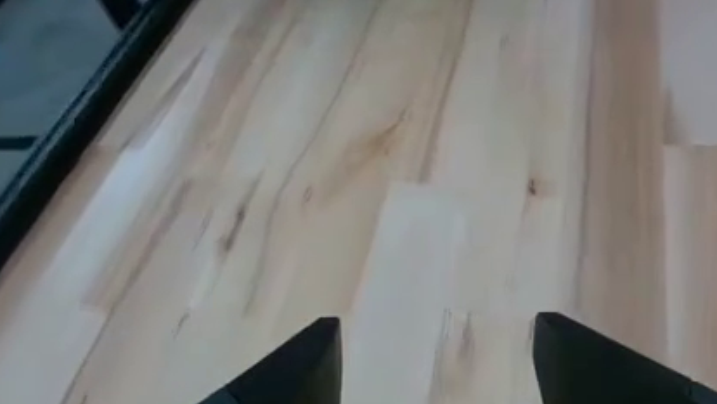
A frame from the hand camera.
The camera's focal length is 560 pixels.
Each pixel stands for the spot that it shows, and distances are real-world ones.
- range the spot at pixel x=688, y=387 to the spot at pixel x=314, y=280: 8.4 inches
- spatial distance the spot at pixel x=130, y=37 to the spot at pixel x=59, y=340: 10.2 inches
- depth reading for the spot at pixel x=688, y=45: 11.8 inches
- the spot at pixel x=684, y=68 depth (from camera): 11.4 inches
